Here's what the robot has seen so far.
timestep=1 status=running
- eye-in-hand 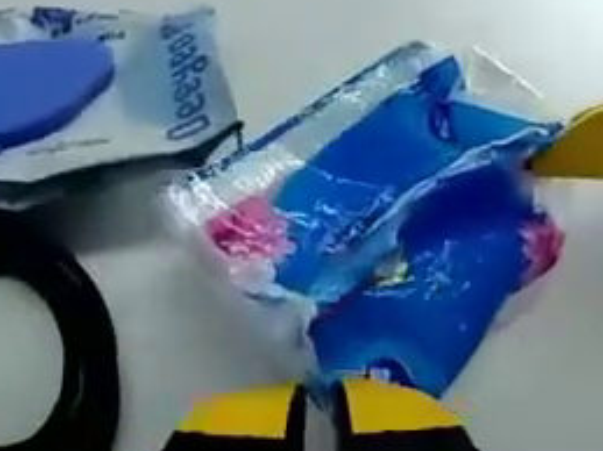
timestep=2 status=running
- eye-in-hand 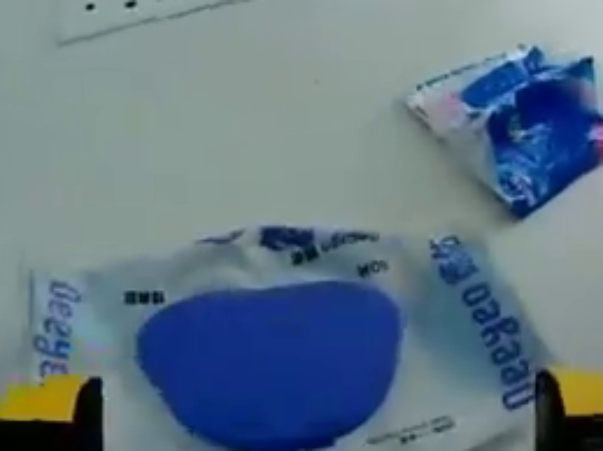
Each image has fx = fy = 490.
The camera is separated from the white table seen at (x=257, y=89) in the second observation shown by 29.6 centimetres.
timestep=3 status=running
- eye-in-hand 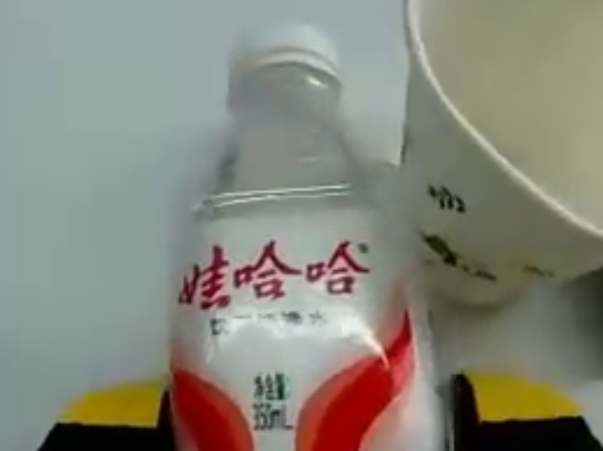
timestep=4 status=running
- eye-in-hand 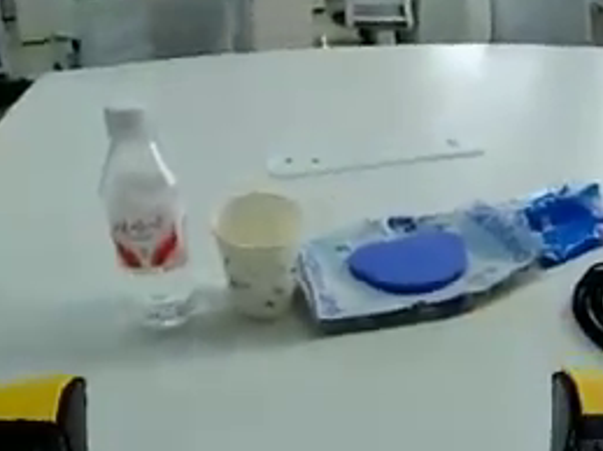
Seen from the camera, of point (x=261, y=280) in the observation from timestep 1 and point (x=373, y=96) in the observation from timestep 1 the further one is point (x=373, y=96) in the observation from timestep 1.
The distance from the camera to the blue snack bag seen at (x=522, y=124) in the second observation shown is 28.3 centimetres.
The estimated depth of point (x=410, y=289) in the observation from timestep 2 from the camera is 21.9 centimetres.
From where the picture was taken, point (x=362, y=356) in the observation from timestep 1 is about 13.6 centimetres away.
